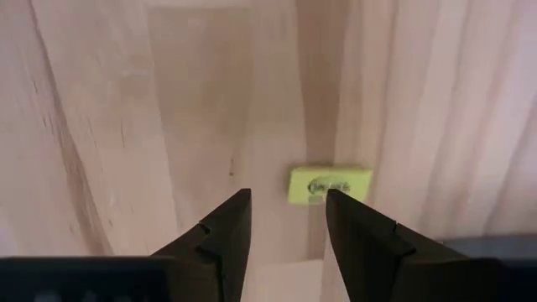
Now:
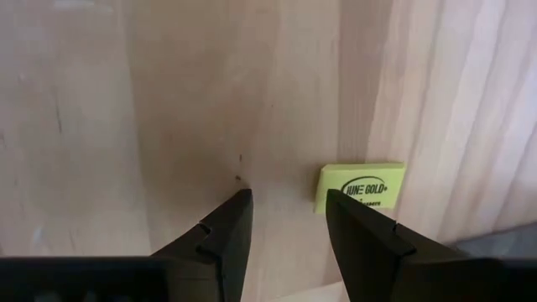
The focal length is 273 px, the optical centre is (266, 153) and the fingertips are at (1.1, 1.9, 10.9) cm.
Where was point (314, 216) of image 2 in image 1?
[288, 205]
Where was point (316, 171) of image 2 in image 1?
[289, 171]
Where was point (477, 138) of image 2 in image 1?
[448, 151]
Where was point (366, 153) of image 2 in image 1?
[333, 157]
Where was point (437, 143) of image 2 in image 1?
[404, 153]
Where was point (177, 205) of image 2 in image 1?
[193, 193]
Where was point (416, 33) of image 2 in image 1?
[369, 70]
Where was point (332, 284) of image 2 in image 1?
[313, 260]
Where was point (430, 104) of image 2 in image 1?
[392, 122]
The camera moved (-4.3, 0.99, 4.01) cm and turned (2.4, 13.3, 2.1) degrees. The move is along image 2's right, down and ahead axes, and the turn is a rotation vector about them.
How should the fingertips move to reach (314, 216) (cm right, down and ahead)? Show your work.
Match in image 1: (288, 205)
Lens distortion: small
Corrected for the turn = (288, 205) rotated by (-2.4, -13.3, -2.1) degrees = (226, 218)
Shift in x = 226 - 314 = -88 px
Pixels from centre = 226 - 266 = -40 px
Depth = (focal length × move right - pixels from centre × move ahead) / shift = (273 × (-4.3) - (-40) × 4.01) / (-88) = (-1173.9 - (-160.4)) / (-88) = -1013.5 / (-88) = 11.5 cm
Right of the camera = (x - centre x) × depth / focal length = (314 - 266) × 11.5 / 273 = 2.0 cm
Down from the camera = (y - centre y) × depth / focal length = (216 - 153) × 11.5 / 273 = 2.7 cm
From the fingertips = (right, down, depth) - fingertips = (2.0, 2.7, 11.5) - (1.1, 1.9, 10.9) = (0.9, 0.8, 0.6) cm
Would closing now pinch that exact spot? yes
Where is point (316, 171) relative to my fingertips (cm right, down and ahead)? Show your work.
Match in image 1: (289, 171)
Lens distortion: small
Corrected for the turn = (289, 171) rotated by (-2.4, -13.3, -2.1) degrees = (226, 183)
Shift in x = 226 - 316 = -90 px
Pixels from centre = 226 - 266 = -40 px
Depth = (focal length × move right - pixels from centre × move ahead) / shift = (273 × (-4.3) - (-40) × 4.01) / (-90) = (-1173.9 - (-160.4)) / (-90) = -1013.5 / (-90) = 11.3 cm
Right of the camera = (x - centre x) × depth / focal length = (316 - 266) × 11.3 / 273 = 2.1 cm
Down from the camera = (y - centre y) × depth / focal length = (171 - 153) × 11.3 / 273 = 0.7 cm
From the fingertips = (right, down, depth) - fingertips = (2.1, 0.7, 11.3) - (1.1, 1.9, 10.9) = (1.0, -1.2, 0.4) cm
Would closing now pinch that exact spot? maybe
